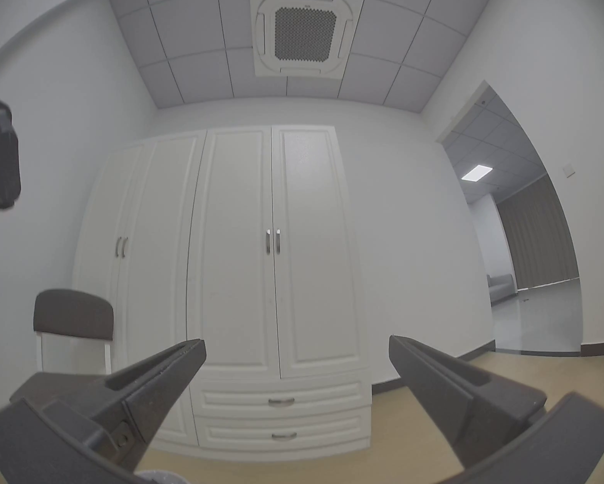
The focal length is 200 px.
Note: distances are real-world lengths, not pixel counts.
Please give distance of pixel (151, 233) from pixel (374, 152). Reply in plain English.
Best guess: 2.0 m.
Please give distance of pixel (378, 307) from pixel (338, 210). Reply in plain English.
Best guess: 0.9 m.
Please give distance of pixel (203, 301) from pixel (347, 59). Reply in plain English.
Best guess: 2.4 m.
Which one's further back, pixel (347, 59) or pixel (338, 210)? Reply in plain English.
Looks like pixel (347, 59).
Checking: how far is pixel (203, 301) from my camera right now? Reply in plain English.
Around 0.8 m.
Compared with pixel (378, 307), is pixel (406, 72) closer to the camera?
no
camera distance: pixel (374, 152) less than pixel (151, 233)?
no
